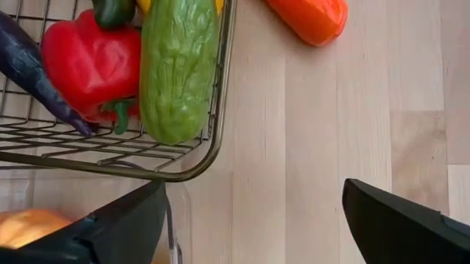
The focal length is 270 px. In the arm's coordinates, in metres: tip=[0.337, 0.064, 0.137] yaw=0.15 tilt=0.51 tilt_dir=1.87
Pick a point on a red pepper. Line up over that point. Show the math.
Red pepper: at (88, 59)
Where the gripper would land: (250, 194)
Error right in the picture: about -0.116 m
Error up in the picture: about 0.096 m
Picture right, in the arm's axes = (cos(yaw), sin(yaw)) = (cos(0.15), sin(0.15)) = (0.989, 0.149)
Picture up, in the arm's axes = (-sin(yaw), cos(yaw)) = (-0.149, 0.989)
Move = error right * picture right + error up * picture up = -0.116 * (0.989, 0.149) + 0.096 * (-0.149, 0.989) = (-0.129, 0.078) m
Target = tip + move = (0.337, 0.064) + (-0.129, 0.078) = (0.208, 0.142) m
Length of the move = sqrt((-0.129)^2 + 0.078^2) = 0.151 m
Lined up to begin with (within 0.02 m)? 0.151 >= 0.02, so no
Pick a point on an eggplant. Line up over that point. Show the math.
Eggplant: at (8, 59)
Where the gripper would land: (250, 194)
Error right in the picture: about -0.219 m
Error up in the picture: about 0.120 m
Picture right, in the arm's axes = (cos(yaw), sin(yaw)) = (cos(0.15), sin(0.15)) = (0.989, 0.149)
Picture up, in the arm's axes = (-sin(yaw), cos(yaw)) = (-0.149, 0.989)
Move = error right * picture right + error up * picture up = -0.219 * (0.989, 0.149) + 0.120 * (-0.149, 0.989) = (-0.234, 0.086) m
Target = tip + move = (0.337, 0.064) + (-0.234, 0.086) = (0.103, 0.150) m
Length of the move = sqrt((-0.234)^2 + 0.086^2) = 0.249 m
Lined up to begin with (within 0.02 m)? 0.249 >= 0.02, so no
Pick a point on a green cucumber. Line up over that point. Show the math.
Green cucumber: at (178, 67)
Where the gripper would land: (250, 194)
Error right in the picture: about -0.046 m
Error up in the picture: about 0.082 m
Picture right, in the arm's axes = (cos(yaw), sin(yaw)) = (cos(0.15), sin(0.15)) = (0.989, 0.149)
Picture up, in the arm's axes = (-sin(yaw), cos(yaw)) = (-0.149, 0.989)
Move = error right * picture right + error up * picture up = -0.046 * (0.989, 0.149) + 0.082 * (-0.149, 0.989) = (-0.058, 0.074) m
Target = tip + move = (0.337, 0.064) + (-0.058, 0.074) = (0.279, 0.138) m
Length of the move = sqrt((-0.058)^2 + 0.074^2) = 0.094 m
Lined up to begin with (within 0.02 m)? 0.094 >= 0.02, so no
